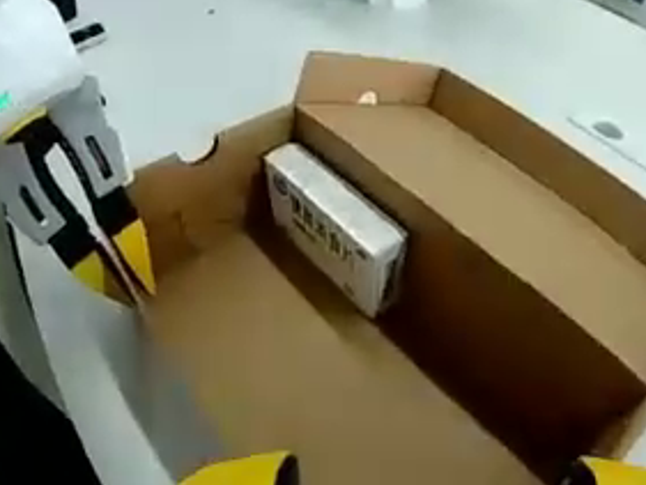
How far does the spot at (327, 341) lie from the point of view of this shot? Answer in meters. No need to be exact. roughly 0.31 m
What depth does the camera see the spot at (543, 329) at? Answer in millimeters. roughly 223 mm
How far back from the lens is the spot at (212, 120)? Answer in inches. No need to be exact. roughly 19 in
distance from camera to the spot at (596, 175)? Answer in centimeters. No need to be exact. roughly 32 cm
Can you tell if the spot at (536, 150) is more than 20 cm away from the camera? yes
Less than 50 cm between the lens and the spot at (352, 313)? yes
